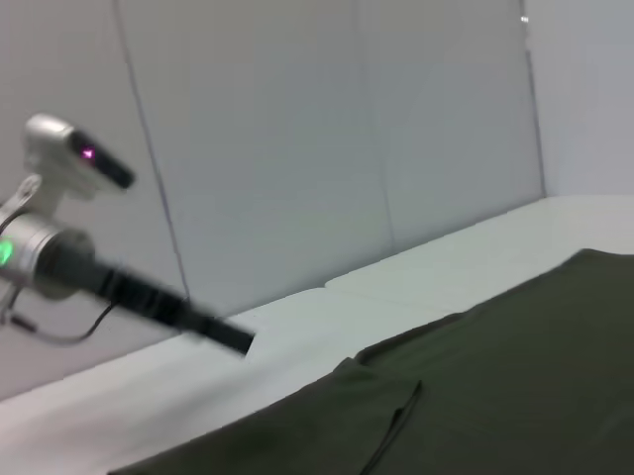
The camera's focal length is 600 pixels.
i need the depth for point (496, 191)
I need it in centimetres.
The depth of point (496, 191) is 119.6 cm.
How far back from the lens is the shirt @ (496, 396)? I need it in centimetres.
Relative to the camera, the shirt @ (496, 396) sits at a depth of 48.2 cm.
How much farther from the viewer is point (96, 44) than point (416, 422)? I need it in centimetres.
The additional distance from the camera to point (96, 44), beyond point (416, 422), is 31.4 cm.
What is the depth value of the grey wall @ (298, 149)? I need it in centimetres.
The grey wall @ (298, 149) lies at roughly 95.0 cm from the camera.
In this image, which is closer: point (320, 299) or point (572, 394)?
Measured from the camera, the closer of point (320, 299) and point (572, 394) is point (572, 394).
